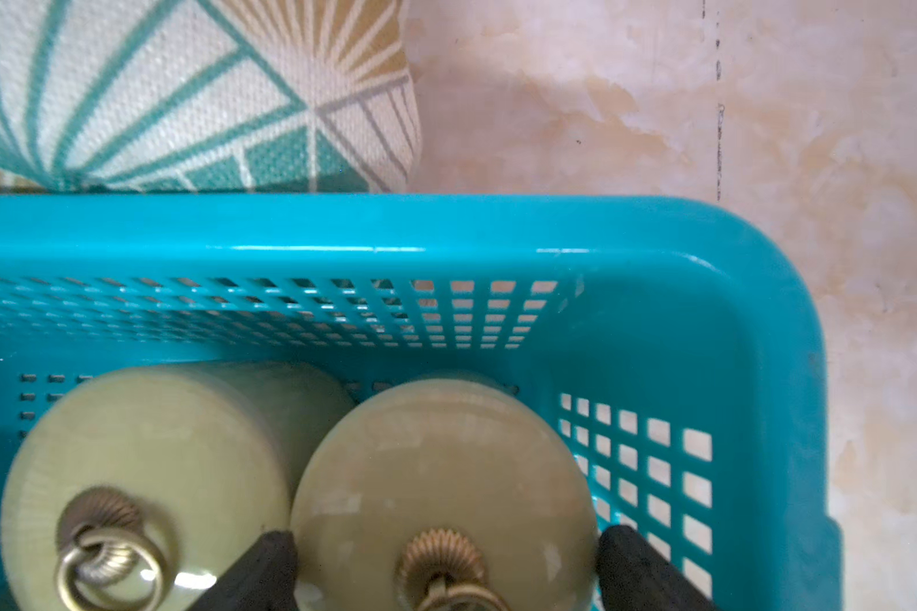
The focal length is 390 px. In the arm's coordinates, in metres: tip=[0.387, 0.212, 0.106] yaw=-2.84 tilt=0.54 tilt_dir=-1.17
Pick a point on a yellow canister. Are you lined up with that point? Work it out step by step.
Yellow canister: at (441, 467)
Going straight down, the gripper lands at: (442, 561)
Error right in the image ≈ 0.001 m
Error up in the image ≈ 0.022 m
Image right, in the arm's axes = (cos(yaw), sin(yaw)) = (cos(-2.84), sin(-2.84)) = (-0.955, -0.297)
Image up, in the arm's axes = (-sin(yaw), cos(yaw)) = (0.297, -0.955)
Move = error right × image right + error up × image up = 0.001 × (-0.955, -0.297) + 0.022 × (0.297, -0.955) = (0.006, -0.021) m
Goal = tip + move = (0.387, 0.212) + (0.006, -0.021) = (0.393, 0.191) m
Distance to move = √(0.006² + (-0.021)²) = 0.022 m
Lined up (within 0.02 m)? 0.022 ≥ 0.02, so no
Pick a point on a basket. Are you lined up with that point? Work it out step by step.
Basket: at (365, 233)
Going straight down, the gripper lands at: (442, 561)
Error right in the image ≈ -0.017 m
Error up in the image ≈ 0.071 m
Image right, in the arm's axes = (cos(yaw), sin(yaw)) = (cos(-2.84), sin(-2.84)) = (-0.955, -0.297)
Image up, in the arm's axes = (-sin(yaw), cos(yaw)) = (0.297, -0.955)
Move = error right × image right + error up × image up = -0.017 × (-0.955, -0.297) + 0.071 × (0.297, -0.955) = (0.037, -0.063) m
Goal = tip + move = (0.387, 0.212) + (0.037, -0.063) = (0.424, 0.149) m
Distance to move = √(0.037² + (-0.063)²) = 0.073 m
Lined up (within 0.02 m)? 0.073 ≥ 0.02, so no
